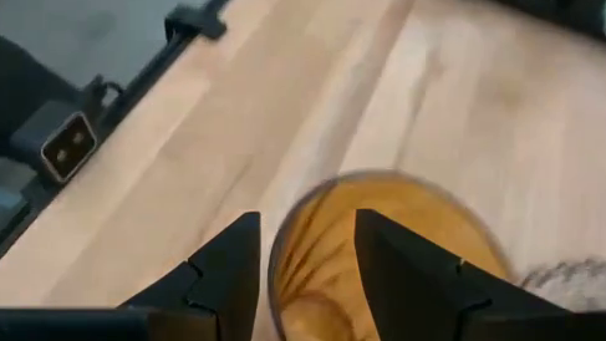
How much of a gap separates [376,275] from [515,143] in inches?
14.48

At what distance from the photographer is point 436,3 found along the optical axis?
0.501 m

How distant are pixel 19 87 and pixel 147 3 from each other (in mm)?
1225

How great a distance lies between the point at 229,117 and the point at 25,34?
155.5 cm

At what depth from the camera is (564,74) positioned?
472 millimetres

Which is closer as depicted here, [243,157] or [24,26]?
[243,157]

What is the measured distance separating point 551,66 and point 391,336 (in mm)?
492

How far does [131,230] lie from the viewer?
11.39 inches

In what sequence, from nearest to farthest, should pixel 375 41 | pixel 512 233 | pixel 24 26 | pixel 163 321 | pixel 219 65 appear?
pixel 163 321 < pixel 512 233 < pixel 219 65 < pixel 375 41 < pixel 24 26

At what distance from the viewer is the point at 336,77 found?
0.407m

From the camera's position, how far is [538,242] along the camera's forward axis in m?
0.353

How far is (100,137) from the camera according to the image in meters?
0.317

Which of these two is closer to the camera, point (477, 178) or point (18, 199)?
point (18, 199)

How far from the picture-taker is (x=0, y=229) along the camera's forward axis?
271 millimetres

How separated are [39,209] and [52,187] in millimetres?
19

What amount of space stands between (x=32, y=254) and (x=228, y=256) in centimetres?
26.4

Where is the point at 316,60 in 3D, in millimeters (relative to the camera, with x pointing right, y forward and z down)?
(13, 414, -113)

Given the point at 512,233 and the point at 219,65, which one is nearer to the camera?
the point at 512,233

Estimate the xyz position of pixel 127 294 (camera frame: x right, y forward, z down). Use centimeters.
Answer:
(-12.0, 26.8, 8.5)

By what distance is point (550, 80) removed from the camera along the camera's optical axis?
463mm

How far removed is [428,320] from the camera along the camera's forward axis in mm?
71

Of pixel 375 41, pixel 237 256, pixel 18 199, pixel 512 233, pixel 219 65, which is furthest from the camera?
pixel 375 41

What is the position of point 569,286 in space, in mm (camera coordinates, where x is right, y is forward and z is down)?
(204, 331, 89)
